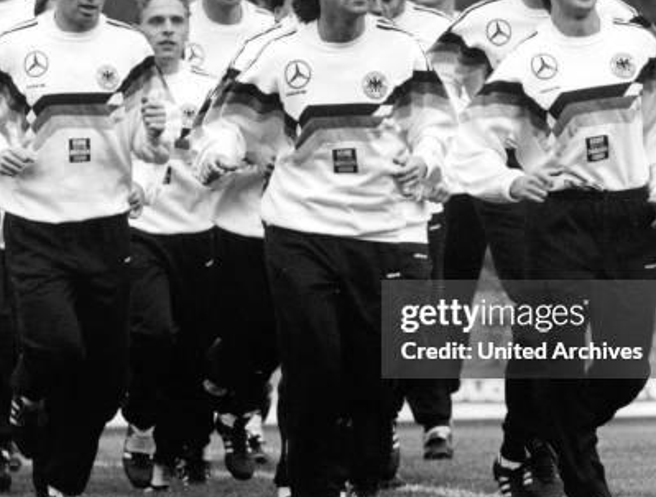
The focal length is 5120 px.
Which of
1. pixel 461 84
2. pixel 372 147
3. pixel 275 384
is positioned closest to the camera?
pixel 372 147

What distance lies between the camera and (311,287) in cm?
1855

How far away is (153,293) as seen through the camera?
2264 cm

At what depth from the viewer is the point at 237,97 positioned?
755 inches

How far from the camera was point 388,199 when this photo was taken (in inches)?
737

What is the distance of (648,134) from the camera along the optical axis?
750 inches

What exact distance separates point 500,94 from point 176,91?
422 centimetres

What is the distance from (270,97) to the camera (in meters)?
19.1

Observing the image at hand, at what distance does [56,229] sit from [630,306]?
233cm

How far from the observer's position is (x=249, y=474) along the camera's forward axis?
77.1 feet

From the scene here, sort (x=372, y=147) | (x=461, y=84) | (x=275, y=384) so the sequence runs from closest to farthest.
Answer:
1. (x=372, y=147)
2. (x=461, y=84)
3. (x=275, y=384)

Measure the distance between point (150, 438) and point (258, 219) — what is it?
4.04ft

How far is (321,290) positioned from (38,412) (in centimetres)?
231

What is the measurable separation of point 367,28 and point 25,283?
1768 mm

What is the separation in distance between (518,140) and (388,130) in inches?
26.5

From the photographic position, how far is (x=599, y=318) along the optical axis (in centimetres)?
1893

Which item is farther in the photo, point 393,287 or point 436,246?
point 436,246

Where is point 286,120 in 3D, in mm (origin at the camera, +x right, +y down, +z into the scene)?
(-152, -471, 18933)

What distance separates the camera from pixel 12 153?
19349mm

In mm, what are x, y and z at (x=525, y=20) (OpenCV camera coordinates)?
(839, -968, 21780)

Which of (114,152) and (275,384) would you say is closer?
(114,152)

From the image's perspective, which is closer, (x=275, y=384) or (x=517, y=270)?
(x=517, y=270)

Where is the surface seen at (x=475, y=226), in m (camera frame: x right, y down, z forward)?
(0.70, -0.10, 24.10)
